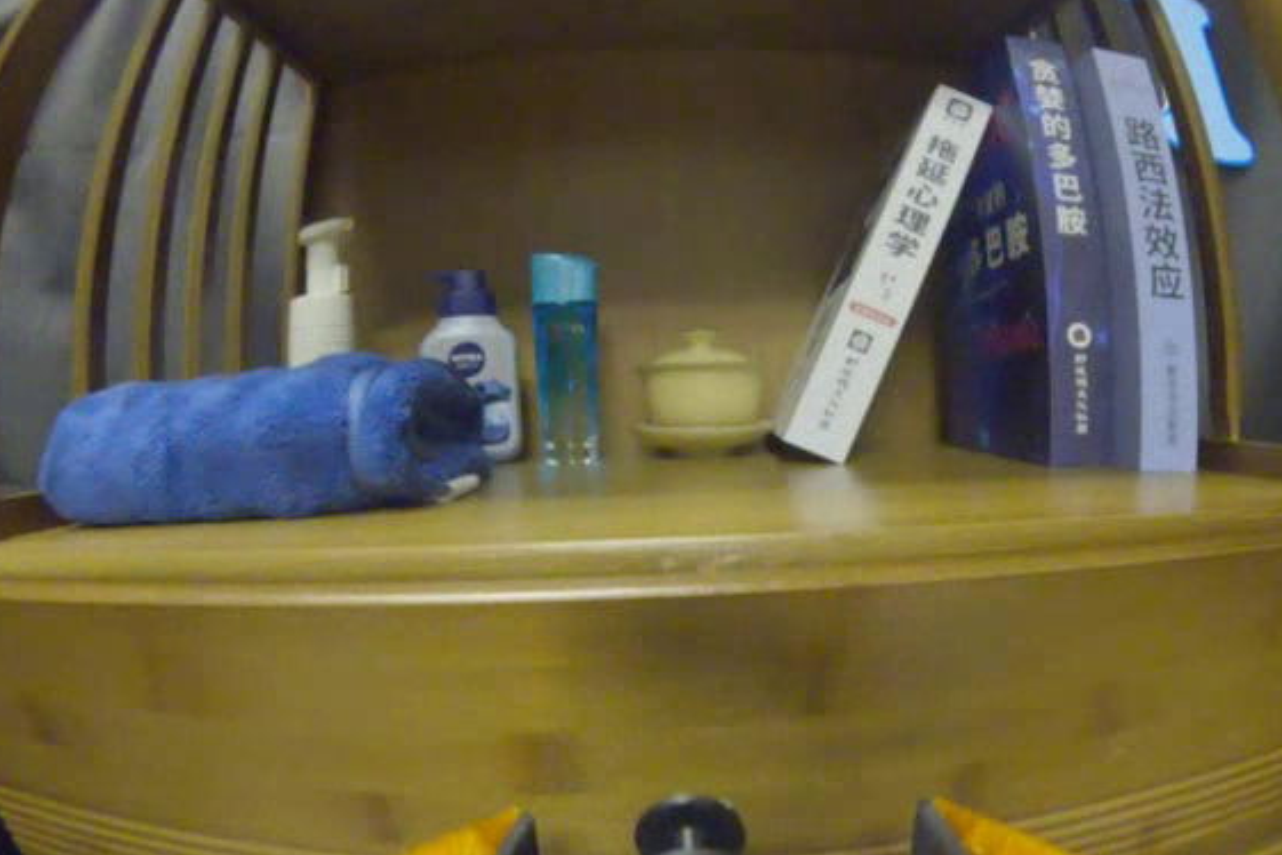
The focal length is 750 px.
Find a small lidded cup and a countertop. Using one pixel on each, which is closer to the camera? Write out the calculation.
Small lidded cup: pixel (702, 389), depth ≈ 41.2 cm
Countertop: pixel (716, 536), depth ≈ 18.1 cm
Comparison: 18.1 < 41.2
Closer to the camera: countertop
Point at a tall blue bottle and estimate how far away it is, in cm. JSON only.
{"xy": [565, 357], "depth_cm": 42.7}
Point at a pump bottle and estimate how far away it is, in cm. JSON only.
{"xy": [321, 293], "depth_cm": 39.8}
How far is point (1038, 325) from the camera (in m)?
0.339
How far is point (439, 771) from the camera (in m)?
0.167
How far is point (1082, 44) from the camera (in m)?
0.334
